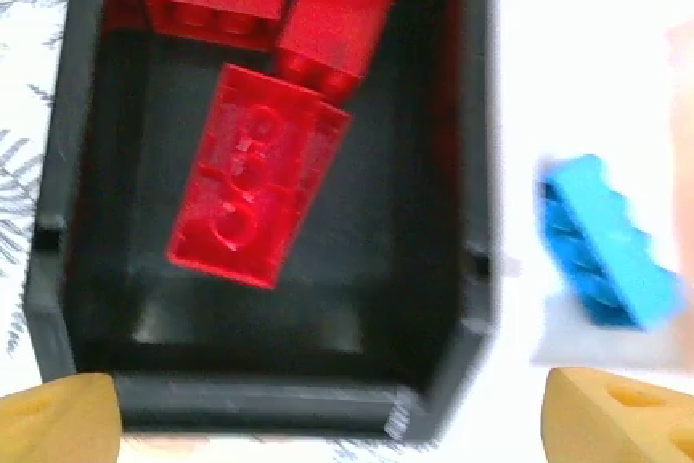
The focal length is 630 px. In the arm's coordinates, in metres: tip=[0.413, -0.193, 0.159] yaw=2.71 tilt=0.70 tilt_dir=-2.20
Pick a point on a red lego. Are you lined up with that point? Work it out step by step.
Red lego: pixel (339, 8)
Where the gripper would land if lowered vertically: (268, 352)
Gap right in the picture ≈ 0.023 m
Gap up in the picture ≈ 0.120 m
Picture right, in the arm's axes = (cos(yaw), sin(yaw)) = (cos(2.71), sin(2.71)) = (-0.908, 0.418)
Picture up, in the arm's axes = (-sin(yaw), cos(yaw)) = (-0.418, -0.908)
Move = gap right · picture right + gap up · picture up = 0.023 · (-0.908, 0.418) + 0.120 · (-0.418, -0.908) = (-0.071, -0.099) m
Target = tip + move = (0.413, -0.193) + (-0.071, -0.099) = (0.342, -0.292) m
Distance to move = √((-0.071)² + (-0.099)²) = 0.122 m
Lined up (within 0.02 m)? 0.122 ≥ 0.02, so no
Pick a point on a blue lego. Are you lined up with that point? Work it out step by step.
Blue lego: pixel (600, 249)
Where the gripper would land if lowered vertically: (268, 352)
Gap right in the picture ≈ 0.114 m
Gap up in the picture ≈ 0.034 m
Picture right, in the arm's axes = (cos(yaw), sin(yaw)) = (cos(2.71), sin(2.71)) = (-0.908, 0.418)
Picture up, in the arm's axes = (-sin(yaw), cos(yaw)) = (-0.418, -0.908)
Move = gap right · picture right + gap up · picture up = 0.114 · (-0.908, 0.418) + 0.034 · (-0.418, -0.908) = (-0.118, 0.017) m
Target = tip + move = (0.413, -0.193) + (-0.118, 0.017) = (0.295, -0.176) m
Distance to move = √((-0.118)² + 0.017²) = 0.119 m
Lined up (within 0.02 m)? 0.119 ≥ 0.02, so no
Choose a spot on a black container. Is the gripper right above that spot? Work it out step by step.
Black container: pixel (368, 336)
Where the gripper would land if lowered vertically: (268, 352)
Gap right in the picture ≈ 0.038 m
Gap up in the picture ≈ 0.005 m
Picture right, in the arm's axes = (cos(yaw), sin(yaw)) = (cos(2.71), sin(2.71)) = (-0.908, 0.418)
Picture up, in the arm's axes = (-sin(yaw), cos(yaw)) = (-0.418, -0.908)
Move = gap right · picture right + gap up · picture up = 0.038 · (-0.908, 0.418) + 0.005 · (-0.418, -0.908) = (-0.037, 0.011) m
Target = tip + move = (0.413, -0.193) + (-0.037, 0.011) = (0.376, -0.182) m
Distance to move = √((-0.037)² + 0.011²) = 0.039 m
Lined up (within 0.02 m)? 0.039 ≥ 0.02, so no
